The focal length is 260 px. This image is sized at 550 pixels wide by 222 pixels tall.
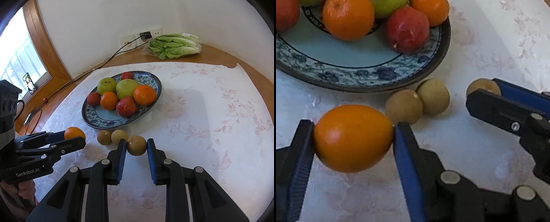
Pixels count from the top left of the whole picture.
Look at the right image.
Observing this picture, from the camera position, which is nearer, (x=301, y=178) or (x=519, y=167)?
(x=301, y=178)

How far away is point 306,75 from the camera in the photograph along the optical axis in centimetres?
13.8

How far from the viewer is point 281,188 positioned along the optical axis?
0.239 ft

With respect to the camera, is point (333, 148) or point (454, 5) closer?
point (333, 148)

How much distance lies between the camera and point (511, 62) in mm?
253

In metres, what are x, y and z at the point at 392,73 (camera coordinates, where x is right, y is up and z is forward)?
(-0.014, 0.025, 0.172)

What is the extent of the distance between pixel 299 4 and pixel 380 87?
3.28 inches

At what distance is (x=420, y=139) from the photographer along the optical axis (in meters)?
0.17

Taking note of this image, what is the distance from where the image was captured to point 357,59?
0.17 m

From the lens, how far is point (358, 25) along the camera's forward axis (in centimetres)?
15.7

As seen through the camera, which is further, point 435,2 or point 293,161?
point 435,2

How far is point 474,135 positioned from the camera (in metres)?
0.19

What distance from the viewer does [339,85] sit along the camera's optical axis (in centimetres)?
14.4

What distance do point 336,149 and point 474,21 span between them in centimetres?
21.5

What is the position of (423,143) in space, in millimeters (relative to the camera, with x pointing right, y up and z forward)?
(7, -22, 169)

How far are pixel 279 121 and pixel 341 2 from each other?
8.4cm

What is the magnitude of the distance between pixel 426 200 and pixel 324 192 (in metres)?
0.07

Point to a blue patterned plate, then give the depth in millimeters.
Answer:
[345, 68], 162 millimeters
